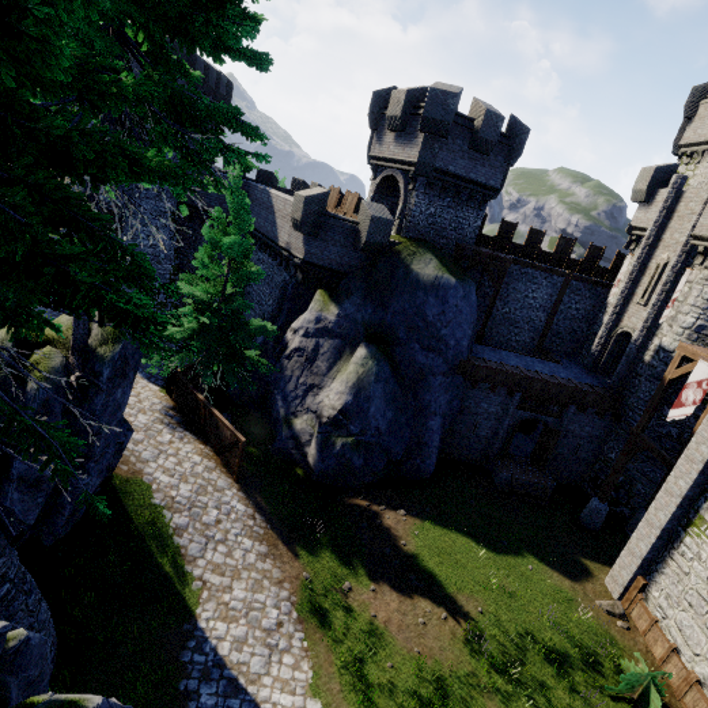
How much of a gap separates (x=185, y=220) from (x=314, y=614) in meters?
28.7

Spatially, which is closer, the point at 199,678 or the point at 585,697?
the point at 199,678

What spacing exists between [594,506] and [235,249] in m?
20.5

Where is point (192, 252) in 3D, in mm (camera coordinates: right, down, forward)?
(-12095, -7616, 33480)

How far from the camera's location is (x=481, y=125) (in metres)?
21.1

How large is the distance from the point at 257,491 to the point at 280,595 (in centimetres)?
442

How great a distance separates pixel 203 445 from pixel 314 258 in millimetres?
10732

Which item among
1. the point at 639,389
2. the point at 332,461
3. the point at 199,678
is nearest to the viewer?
the point at 199,678

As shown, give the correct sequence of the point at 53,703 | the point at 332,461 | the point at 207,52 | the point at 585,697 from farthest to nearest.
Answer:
the point at 332,461, the point at 585,697, the point at 207,52, the point at 53,703

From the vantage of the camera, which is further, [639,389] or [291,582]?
[639,389]

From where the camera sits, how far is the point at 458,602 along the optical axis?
15032 millimetres

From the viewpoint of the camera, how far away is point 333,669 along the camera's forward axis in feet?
39.9

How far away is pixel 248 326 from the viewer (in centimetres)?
1993

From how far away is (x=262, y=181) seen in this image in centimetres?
3440

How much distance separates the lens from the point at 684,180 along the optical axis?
22004mm

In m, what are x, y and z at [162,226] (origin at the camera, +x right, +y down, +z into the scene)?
(-13.01, -8.67, 30.52)

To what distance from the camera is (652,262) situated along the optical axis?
2303 cm

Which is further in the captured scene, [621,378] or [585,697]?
[621,378]

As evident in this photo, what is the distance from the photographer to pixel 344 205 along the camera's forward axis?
2680 cm

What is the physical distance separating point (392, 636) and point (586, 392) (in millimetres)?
15594

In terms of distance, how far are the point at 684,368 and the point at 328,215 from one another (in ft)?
56.7

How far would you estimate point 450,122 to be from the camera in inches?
794

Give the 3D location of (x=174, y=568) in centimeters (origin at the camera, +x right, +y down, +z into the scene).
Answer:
(-548, 659, 1334)
